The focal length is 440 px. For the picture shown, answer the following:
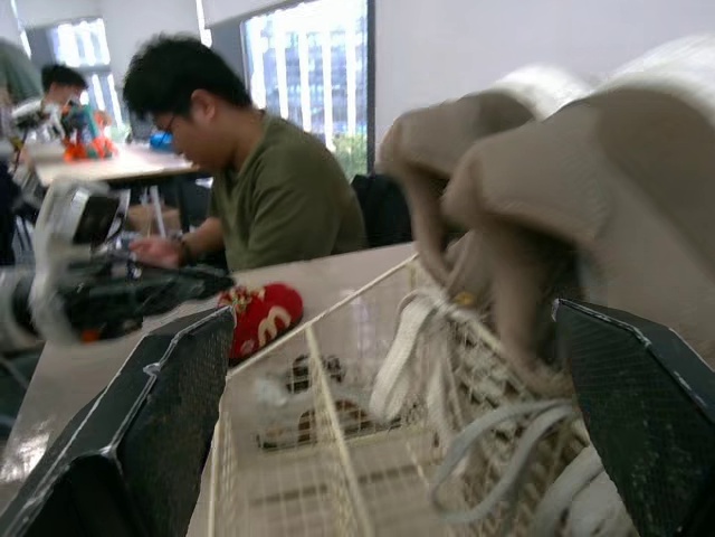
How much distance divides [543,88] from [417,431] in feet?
0.89

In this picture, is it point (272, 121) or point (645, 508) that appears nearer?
point (645, 508)

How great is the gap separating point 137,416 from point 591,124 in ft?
0.45

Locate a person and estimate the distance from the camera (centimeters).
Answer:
[269, 190], 83.9 centimeters

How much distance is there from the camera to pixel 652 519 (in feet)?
0.23

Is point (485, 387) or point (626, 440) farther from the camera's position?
point (485, 387)

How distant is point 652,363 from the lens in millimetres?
68

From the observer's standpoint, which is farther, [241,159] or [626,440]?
[241,159]

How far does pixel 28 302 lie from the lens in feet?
1.04

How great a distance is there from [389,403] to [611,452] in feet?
0.48

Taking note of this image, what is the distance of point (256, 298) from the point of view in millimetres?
507

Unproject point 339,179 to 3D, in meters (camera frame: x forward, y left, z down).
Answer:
(0.893, 0.039, -0.184)

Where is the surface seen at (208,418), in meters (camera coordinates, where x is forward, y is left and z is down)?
(0.085, 0.029, 0.029)

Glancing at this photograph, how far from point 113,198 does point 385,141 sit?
23.3cm

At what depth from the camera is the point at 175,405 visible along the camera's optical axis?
7.2cm

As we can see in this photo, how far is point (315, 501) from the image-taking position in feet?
1.03

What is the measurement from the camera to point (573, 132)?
0.425ft

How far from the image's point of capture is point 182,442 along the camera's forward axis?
0.239 feet
